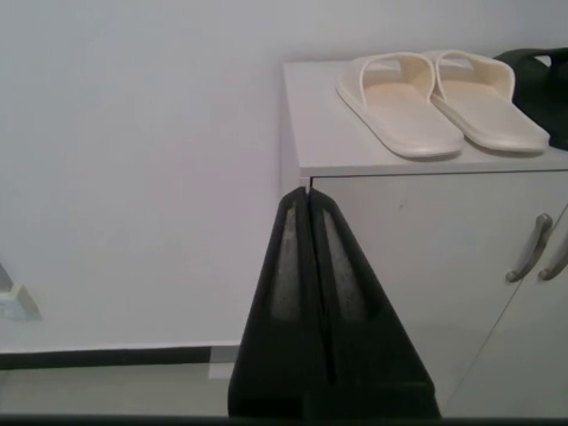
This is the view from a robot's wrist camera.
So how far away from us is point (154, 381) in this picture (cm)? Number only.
81.5
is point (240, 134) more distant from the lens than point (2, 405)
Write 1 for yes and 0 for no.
0
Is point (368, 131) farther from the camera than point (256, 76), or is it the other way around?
point (256, 76)
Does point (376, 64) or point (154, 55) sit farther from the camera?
point (154, 55)
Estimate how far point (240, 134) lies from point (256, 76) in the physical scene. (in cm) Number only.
8.2
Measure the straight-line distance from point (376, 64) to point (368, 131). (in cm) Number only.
7.1
